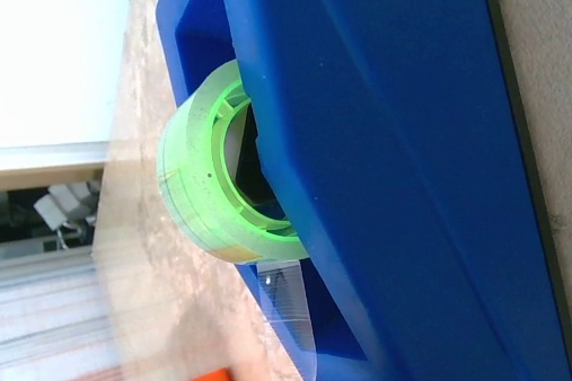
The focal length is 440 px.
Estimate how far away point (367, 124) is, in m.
0.08
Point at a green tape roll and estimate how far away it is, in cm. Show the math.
Pixel: (204, 200)
Opposite edges: (188, 99), (248, 261)
Apparent span = √((248 - 188)² + (261 - 99)²) = 173 px
True span ≈ 3.5 cm
Distance from the camera = focal length · true span / apparent span = 440 · 3.5 / 173 = 8.9 cm
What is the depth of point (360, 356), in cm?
9.6
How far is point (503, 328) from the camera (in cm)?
9.3
